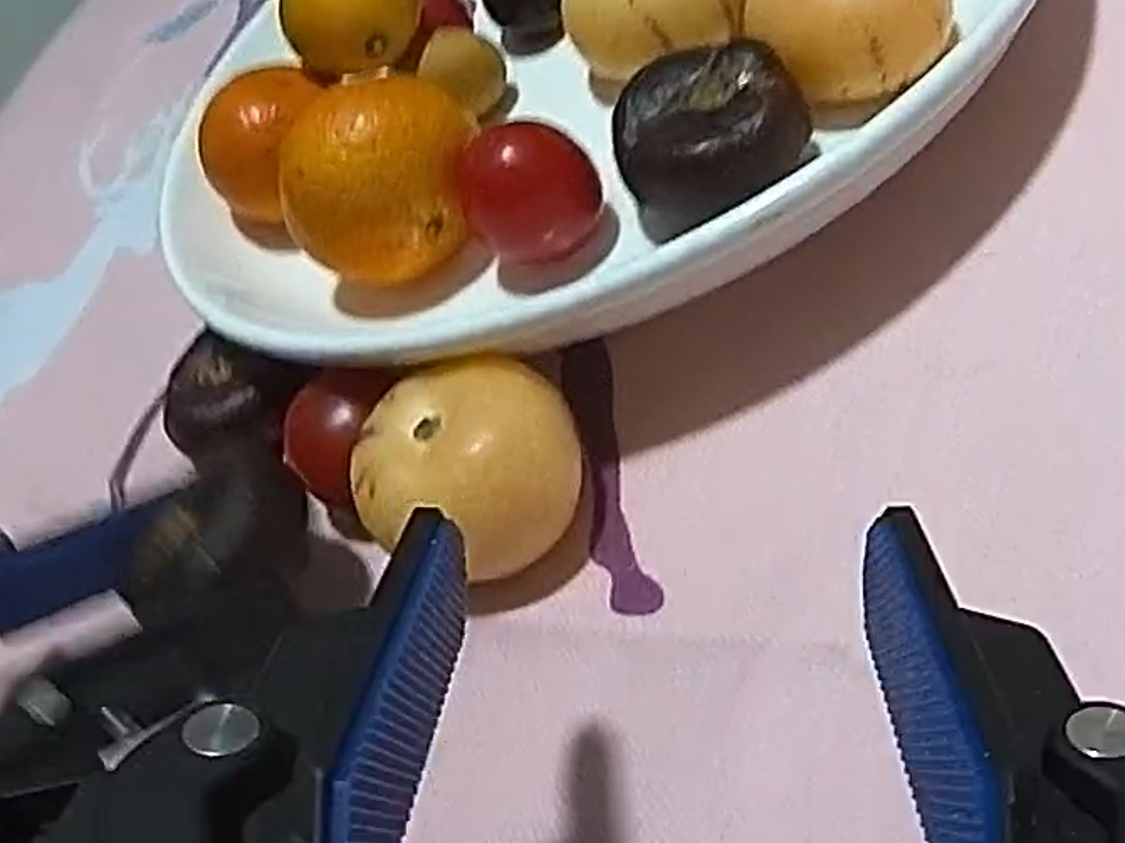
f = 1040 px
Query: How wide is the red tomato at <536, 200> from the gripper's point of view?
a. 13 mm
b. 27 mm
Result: b.
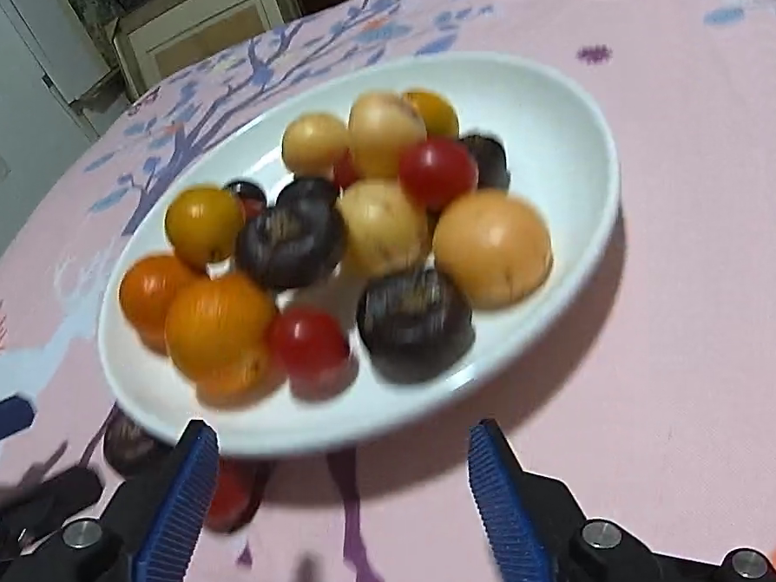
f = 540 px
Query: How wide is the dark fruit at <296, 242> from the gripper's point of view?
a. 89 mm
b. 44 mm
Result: b.
